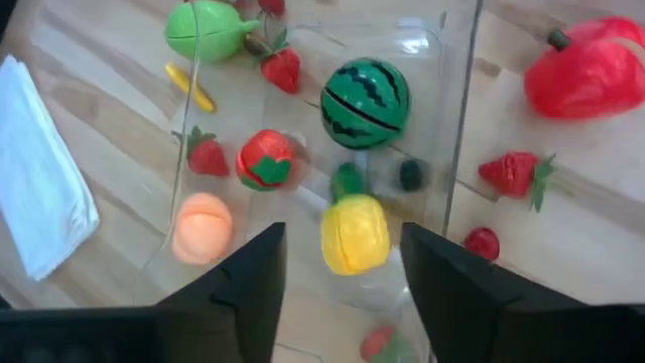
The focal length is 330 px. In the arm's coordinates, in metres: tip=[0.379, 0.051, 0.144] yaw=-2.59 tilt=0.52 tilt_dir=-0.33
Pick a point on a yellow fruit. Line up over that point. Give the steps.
Yellow fruit: pixel (355, 234)
Where the gripper would land: (403, 212)
Offset right in the picture ~ -0.025 m
Offset up in the picture ~ -0.013 m
Picture right, in the arm's axes = (cos(yaw), sin(yaw)) = (cos(-2.59), sin(-2.59)) = (-0.852, -0.524)
Picture up, in the arm's axes = (-sin(yaw), cos(yaw)) = (0.524, -0.852)
Move = offset right * picture right + offset up * picture up = -0.025 * (-0.852, -0.524) + (-0.013) * (0.524, -0.852) = (0.014, 0.024) m
Goal = tip + move = (0.379, 0.051) + (0.014, 0.024) = (0.393, 0.075) m
Distance to move = sqrt(0.014**2 + 0.024**2) = 0.028 m
Lined up before moving (within 0.02 m)? 0.028 >= 0.02, so no
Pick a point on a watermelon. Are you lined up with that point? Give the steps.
Watermelon: pixel (365, 103)
Where the gripper would land: (403, 212)
Offset right in the picture ~ -0.015 m
Offset up in the picture ~ 0.069 m
Picture right, in the arm's axes = (cos(yaw), sin(yaw)) = (cos(-2.59), sin(-2.59)) = (-0.852, -0.524)
Picture up, in the arm's axes = (-sin(yaw), cos(yaw)) = (0.524, -0.852)
Move = offset right * picture right + offset up * picture up = -0.015 * (-0.852, -0.524) + 0.069 * (0.524, -0.852) = (0.049, -0.051) m
Goal = tip + move = (0.379, 0.051) + (0.049, -0.051) = (0.428, 0.000) m
Distance to move = sqrt(0.049**2 + (-0.051)**2) = 0.071 m
Lined up (within 0.02 m)? 0.071 >= 0.02, so no
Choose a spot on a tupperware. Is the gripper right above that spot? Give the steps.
Tupperware: pixel (459, 111)
Where the gripper would land: (403, 212)
Offset right in the picture ~ 0.042 m
Offset up in the picture ~ 0.075 m
Picture right, in the arm's axes = (cos(yaw), sin(yaw)) = (cos(-2.59), sin(-2.59)) = (-0.852, -0.524)
Picture up, in the arm's axes = (-sin(yaw), cos(yaw)) = (0.524, -0.852)
Move = offset right * picture right + offset up * picture up = 0.042 * (-0.852, -0.524) + 0.075 * (0.524, -0.852) = (0.004, -0.086) m
Goal = tip + move = (0.379, 0.051) + (0.004, -0.086) = (0.383, -0.035) m
Distance to move = sqrt(0.004**2 + (-0.086)**2) = 0.086 m
Lined up (within 0.02 m)? 0.086 >= 0.02, so no
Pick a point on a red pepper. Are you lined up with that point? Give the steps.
Red pepper: pixel (591, 70)
Where the gripper would land: (403, 212)
Offset right in the picture ~ 0.106 m
Offset up in the picture ~ 0.082 m
Picture right, in the arm's axes = (cos(yaw), sin(yaw)) = (cos(-2.59), sin(-2.59)) = (-0.852, -0.524)
Picture up, in the arm's axes = (-sin(yaw), cos(yaw)) = (0.524, -0.852)
Move = offset right * picture right + offset up * picture up = 0.106 * (-0.852, -0.524) + 0.082 * (0.524, -0.852) = (-0.047, -0.125) m
Goal = tip + move = (0.379, 0.051) + (-0.047, -0.125) = (0.332, -0.074) m
Distance to move = sqrt((-0.047)**2 + (-0.125)**2) = 0.134 m
Lined up (within 0.02 m)? 0.134 >= 0.02, so no
